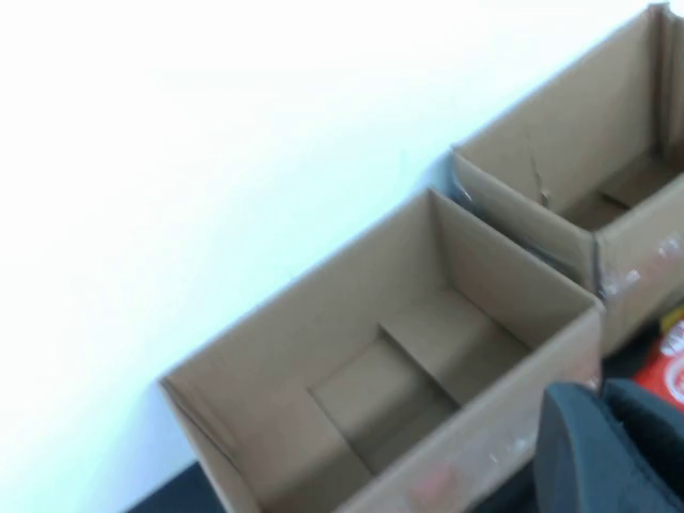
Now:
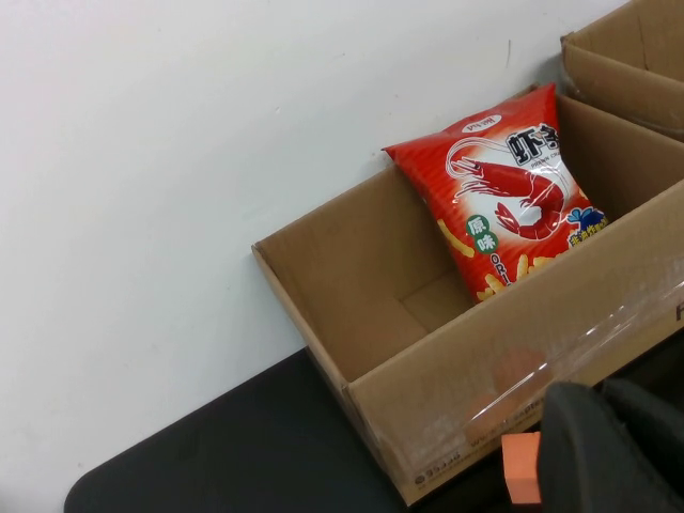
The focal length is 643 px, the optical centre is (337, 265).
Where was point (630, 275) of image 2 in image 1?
[521, 413]
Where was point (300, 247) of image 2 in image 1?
[208, 370]
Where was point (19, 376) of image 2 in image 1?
out of view
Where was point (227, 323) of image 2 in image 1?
[136, 442]
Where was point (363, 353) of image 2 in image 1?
[277, 457]
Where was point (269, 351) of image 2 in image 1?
[182, 456]
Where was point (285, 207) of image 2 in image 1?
[190, 332]
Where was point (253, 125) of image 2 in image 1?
[151, 267]
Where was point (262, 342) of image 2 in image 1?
[174, 451]
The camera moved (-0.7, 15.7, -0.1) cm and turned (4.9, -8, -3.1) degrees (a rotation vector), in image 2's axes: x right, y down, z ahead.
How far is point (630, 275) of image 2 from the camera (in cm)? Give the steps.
Match in image 1: (521, 413)
Lens distortion: small
Without the rotation = (521, 413) rotated by (-4.9, 8, 3.1) degrees = (618, 495)
Parallax in y = 495 - 275 = 220 px
Pixels from centre = 495 - 265 = 230 px
Depth = (focal length * move down - pixels from centre * move ahead) / parallax = (643 * 15.7 - 230 * (-0.1)) / 220 = (10095.1 - (-23)) / 220 = 10118.1 / 220 = 46.0 cm
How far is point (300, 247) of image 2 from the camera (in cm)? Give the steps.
Match in image 1: (208, 370)
Lens distortion: small
Without the rotation = (208, 370) rotated by (-4.9, 8, 3.1) degrees = (291, 420)
Parallax in y = 420 - 247 = 173 px
Pixels from centre = 420 - 265 = 155 px
Depth = (focal length * move down - pixels from centre * move ahead) / parallax = (643 * 15.7 - 155 * (-0.1)) / 173 = (10095.1 - (-15.5)) / 173 = 10110.6 / 173 = 58.4 cm
